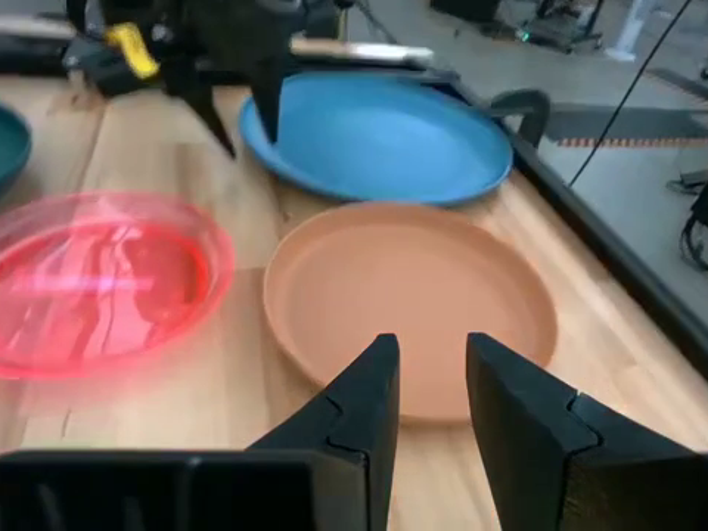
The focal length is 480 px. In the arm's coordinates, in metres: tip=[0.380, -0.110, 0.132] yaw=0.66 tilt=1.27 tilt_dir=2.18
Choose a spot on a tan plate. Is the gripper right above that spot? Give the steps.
Tan plate: pixel (404, 301)
Where the gripper would land: below the picture
Gap right in the picture ≈ 0.018 m
Gap up in the picture ≈ 0.166 m
Picture right, in the arm's axes = (cos(yaw), sin(yaw)) = (cos(0.66), sin(0.66)) = (0.790, 0.613)
Picture up, in the arm's axes = (-sin(yaw), cos(yaw)) = (-0.613, 0.790)
Move = gap right × picture right + gap up × picture up = 0.018 × (0.790, 0.613) + 0.166 × (-0.613, 0.790) = (-0.088, 0.142) m
Target = tip + move = (0.380, -0.110) + (-0.088, 0.142) = (0.292, 0.032) m
Length of the move = √((-0.088)² + 0.142²) = 0.167 m
Lined up (within 0.02 m)? 0.167 ≥ 0.02, so no
